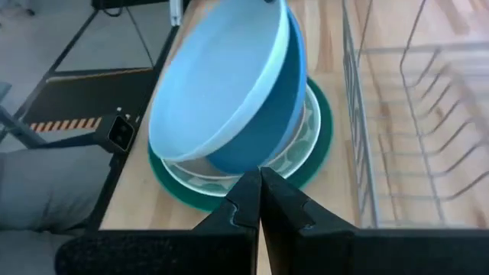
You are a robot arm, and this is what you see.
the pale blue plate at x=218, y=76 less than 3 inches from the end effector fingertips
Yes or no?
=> no
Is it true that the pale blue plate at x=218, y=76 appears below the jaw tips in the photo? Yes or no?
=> No.
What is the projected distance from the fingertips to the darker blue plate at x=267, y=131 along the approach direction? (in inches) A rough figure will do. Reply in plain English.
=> The approach-axis offset between the TCP and the darker blue plate at x=267, y=131 is 4 inches.
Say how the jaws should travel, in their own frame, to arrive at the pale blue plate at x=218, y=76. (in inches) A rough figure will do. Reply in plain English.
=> In gripper coordinates, the offset from the fingertips to the pale blue plate at x=218, y=76 is 2 inches left, 1 inch up and 7 inches forward.
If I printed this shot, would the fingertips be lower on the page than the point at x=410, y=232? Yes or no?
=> No.
